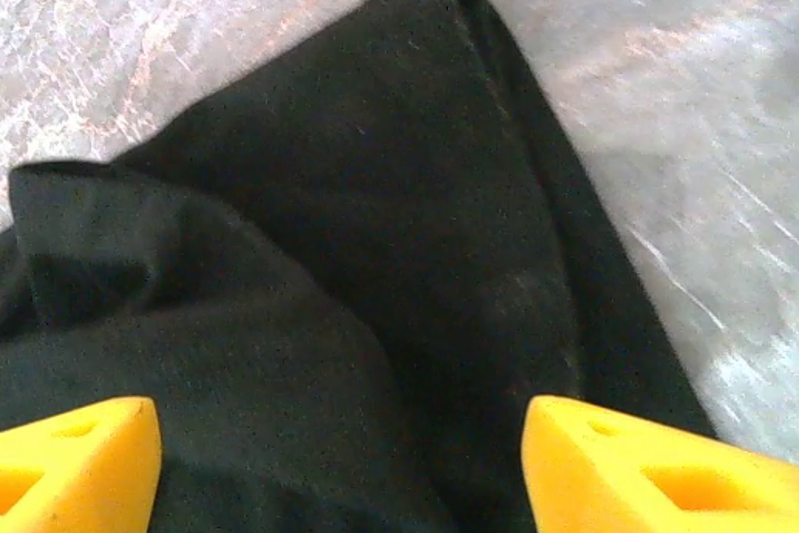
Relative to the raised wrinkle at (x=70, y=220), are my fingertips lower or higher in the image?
lower

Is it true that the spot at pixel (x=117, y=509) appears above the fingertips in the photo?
no

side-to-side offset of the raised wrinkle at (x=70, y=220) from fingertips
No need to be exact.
64 mm left

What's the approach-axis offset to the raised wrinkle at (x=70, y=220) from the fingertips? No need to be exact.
58 mm

